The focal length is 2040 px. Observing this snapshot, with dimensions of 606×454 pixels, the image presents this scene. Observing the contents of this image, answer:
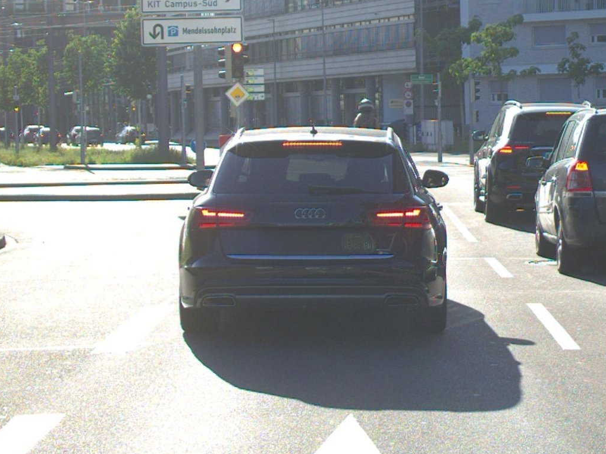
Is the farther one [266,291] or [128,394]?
[266,291]

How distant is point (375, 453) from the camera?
913 cm

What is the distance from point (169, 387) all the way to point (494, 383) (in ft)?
5.98

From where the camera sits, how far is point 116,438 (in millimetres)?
9585

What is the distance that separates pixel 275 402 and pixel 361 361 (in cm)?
178

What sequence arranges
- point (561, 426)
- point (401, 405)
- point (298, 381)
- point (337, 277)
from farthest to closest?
point (337, 277) > point (298, 381) > point (401, 405) > point (561, 426)

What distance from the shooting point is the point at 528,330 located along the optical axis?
1408cm

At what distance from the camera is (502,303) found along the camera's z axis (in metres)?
16.1

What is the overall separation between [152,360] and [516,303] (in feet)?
14.3

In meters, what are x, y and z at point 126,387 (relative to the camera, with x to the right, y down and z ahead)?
(-0.97, 0.88, 11.30)

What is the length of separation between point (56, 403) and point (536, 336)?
4151 mm

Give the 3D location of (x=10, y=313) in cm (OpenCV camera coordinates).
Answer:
(-228, 67, 1602)

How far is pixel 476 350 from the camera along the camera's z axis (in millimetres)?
13075

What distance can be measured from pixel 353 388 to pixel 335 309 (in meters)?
2.01

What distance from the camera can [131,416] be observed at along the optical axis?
10189 millimetres

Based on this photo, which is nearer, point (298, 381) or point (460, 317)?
point (298, 381)

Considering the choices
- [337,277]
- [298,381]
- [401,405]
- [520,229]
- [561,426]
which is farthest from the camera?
[520,229]

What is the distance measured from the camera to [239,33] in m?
39.7

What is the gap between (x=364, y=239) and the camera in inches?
515

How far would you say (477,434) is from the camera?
963cm

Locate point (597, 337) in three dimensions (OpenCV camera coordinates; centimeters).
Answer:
(199, 75, 1374)

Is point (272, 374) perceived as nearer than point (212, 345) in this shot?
Yes

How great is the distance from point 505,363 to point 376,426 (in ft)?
8.83
